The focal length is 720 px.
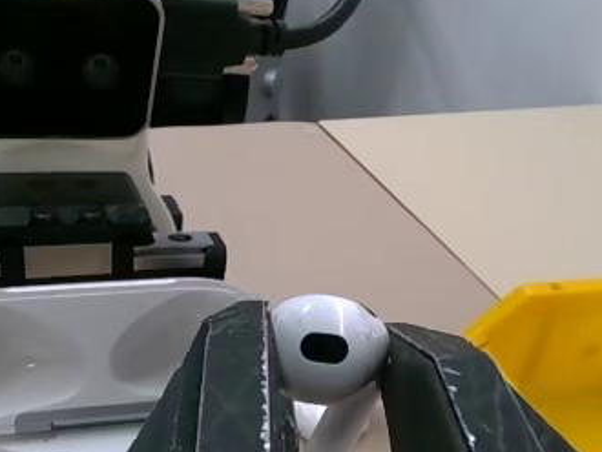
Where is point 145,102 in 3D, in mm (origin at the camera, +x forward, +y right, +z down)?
(164, -35, -27)

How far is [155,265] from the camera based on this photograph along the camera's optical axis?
0.156 meters

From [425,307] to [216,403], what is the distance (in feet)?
1.396

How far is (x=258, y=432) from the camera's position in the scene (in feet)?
0.213

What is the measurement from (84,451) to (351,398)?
0.136 feet

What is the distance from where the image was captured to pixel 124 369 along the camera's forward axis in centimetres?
12.1

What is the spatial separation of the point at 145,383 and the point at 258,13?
9.1 centimetres

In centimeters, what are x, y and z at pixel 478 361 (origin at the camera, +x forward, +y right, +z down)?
(7.9, 1.9, 1.5)

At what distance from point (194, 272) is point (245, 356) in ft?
0.286

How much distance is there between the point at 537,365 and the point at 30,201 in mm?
321

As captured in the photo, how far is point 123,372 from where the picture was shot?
0.121 metres

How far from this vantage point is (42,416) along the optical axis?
0.108 meters

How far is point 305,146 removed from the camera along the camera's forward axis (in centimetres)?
72.2

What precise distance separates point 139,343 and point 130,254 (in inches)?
1.42

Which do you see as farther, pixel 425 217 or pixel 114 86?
pixel 425 217

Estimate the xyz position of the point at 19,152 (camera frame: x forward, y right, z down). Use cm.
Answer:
(16.1, -6.3, -1.6)

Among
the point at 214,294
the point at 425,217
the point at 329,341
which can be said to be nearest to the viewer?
the point at 329,341

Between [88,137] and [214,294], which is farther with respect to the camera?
[88,137]

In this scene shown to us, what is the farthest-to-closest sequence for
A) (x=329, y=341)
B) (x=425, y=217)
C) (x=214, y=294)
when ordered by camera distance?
(x=425, y=217), (x=214, y=294), (x=329, y=341)

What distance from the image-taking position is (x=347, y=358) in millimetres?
92

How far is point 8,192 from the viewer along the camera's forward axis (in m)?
0.154

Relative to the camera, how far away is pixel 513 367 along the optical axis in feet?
1.292

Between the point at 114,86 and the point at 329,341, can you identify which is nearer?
the point at 329,341
